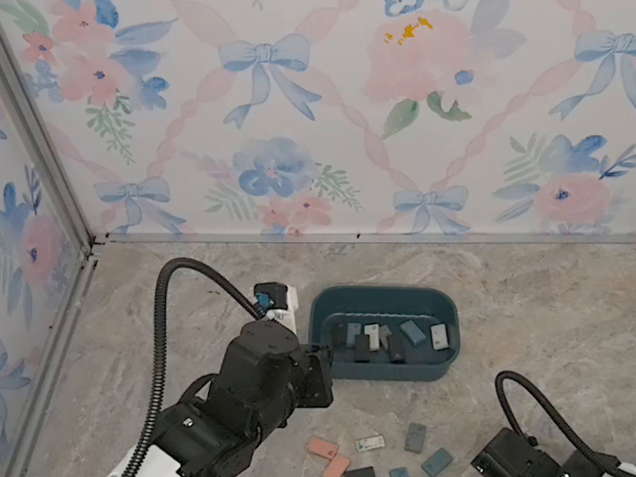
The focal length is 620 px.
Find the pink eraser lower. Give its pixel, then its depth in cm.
(335, 469), 92.5 cm
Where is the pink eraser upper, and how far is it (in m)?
(329, 449), 0.945 m
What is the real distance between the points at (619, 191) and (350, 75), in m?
0.562
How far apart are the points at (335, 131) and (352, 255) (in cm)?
24.1
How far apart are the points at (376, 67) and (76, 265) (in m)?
0.705
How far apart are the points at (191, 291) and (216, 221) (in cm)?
16.2
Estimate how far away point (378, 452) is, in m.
0.946
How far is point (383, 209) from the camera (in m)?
1.210
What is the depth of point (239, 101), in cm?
103.4
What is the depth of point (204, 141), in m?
1.094
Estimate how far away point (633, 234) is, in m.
1.255
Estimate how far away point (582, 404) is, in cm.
100.2
